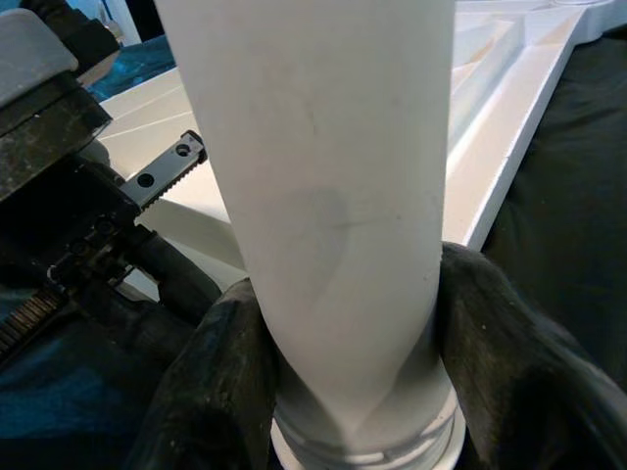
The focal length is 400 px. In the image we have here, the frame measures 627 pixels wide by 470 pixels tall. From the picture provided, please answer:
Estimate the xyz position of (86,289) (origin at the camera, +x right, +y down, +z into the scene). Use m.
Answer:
(-0.064, 0.017, 0.110)

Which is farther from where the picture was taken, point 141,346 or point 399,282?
point 141,346

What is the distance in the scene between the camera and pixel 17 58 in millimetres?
80

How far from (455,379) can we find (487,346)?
0.014 m

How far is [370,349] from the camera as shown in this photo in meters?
0.067

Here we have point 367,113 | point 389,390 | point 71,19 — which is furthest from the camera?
point 71,19

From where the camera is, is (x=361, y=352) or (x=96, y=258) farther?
(x=96, y=258)

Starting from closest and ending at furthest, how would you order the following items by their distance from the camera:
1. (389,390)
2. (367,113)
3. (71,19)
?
(367,113) < (389,390) < (71,19)

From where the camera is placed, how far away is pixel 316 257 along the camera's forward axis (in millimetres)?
59

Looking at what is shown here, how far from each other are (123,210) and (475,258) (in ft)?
0.300

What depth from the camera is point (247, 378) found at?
6.3 cm

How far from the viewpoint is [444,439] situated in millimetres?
87

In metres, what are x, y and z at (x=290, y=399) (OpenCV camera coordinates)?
(-0.005, 0.035, 0.080)

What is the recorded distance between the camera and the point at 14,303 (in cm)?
12.7

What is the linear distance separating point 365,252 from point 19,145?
7.5 centimetres

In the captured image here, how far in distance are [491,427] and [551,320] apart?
0.063ft

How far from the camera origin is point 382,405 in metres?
0.075

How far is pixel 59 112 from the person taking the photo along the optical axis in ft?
0.280

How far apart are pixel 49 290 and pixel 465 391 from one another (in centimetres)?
11.3

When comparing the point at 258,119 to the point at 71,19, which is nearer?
the point at 258,119

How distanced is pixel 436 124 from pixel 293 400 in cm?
5.9

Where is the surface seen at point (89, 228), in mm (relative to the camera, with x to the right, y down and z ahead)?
(-60, 0, 104)

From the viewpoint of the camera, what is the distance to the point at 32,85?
8.2 centimetres
